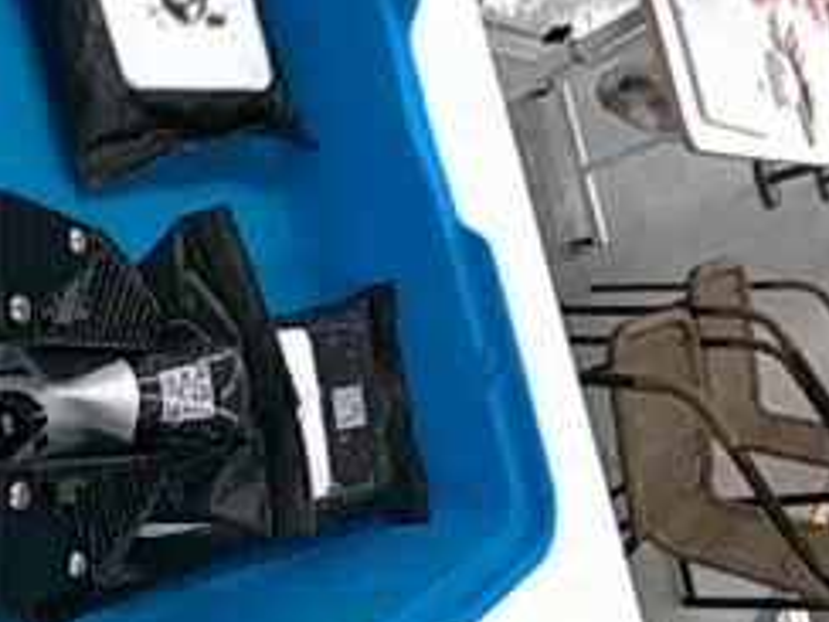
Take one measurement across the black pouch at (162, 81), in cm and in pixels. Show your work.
True size ≈ 6.9 cm
Edge pixels: (73, 89), (276, 71)
Size in the image = √((276 − 73)² + (89 − 71)²) = 204 px
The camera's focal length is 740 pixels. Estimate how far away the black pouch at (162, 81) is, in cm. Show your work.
Distance = focal length × true size ÷ size in the image = 740 × 6.9 ÷ 204 = 25.0 cm
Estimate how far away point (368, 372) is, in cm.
27.3
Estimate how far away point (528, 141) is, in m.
2.025
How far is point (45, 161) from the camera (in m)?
0.225
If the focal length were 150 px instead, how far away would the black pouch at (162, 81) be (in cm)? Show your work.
Distance = focal length × true size ÷ size in the image = 150 × 6.9 ÷ 204 = 5.1 cm
